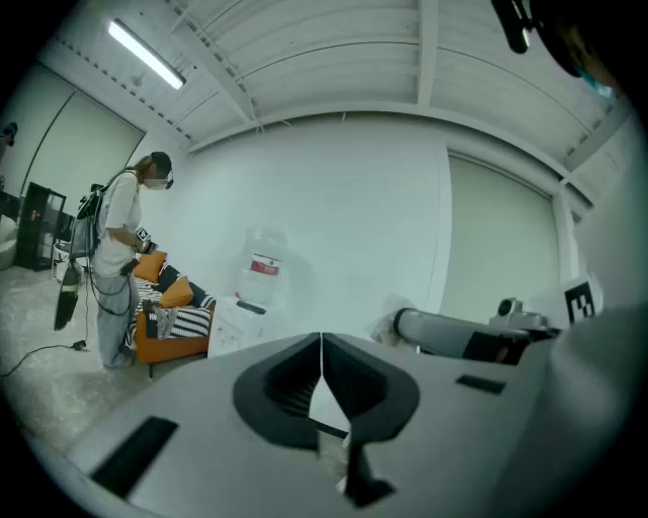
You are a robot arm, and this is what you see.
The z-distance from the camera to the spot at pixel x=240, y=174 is 5 ft.
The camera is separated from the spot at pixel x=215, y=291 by 4 ft.
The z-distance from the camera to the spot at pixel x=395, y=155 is 3 ft.
